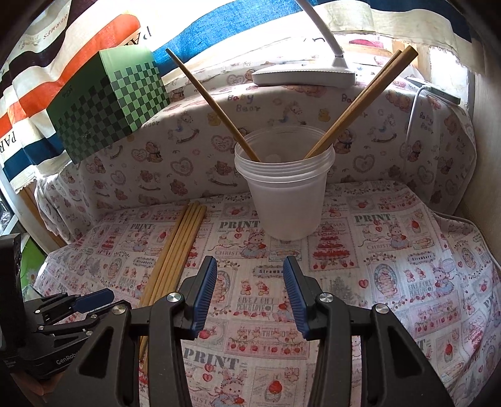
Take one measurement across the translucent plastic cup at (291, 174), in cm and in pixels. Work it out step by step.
True span ≈ 12.8 cm
Endpoints: (270, 127), (316, 228)
Span in the image = √((316 − 270)² + (228 − 127)²) = 111 px
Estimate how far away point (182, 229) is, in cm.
26.0
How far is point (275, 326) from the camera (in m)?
0.148
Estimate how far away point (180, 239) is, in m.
0.244
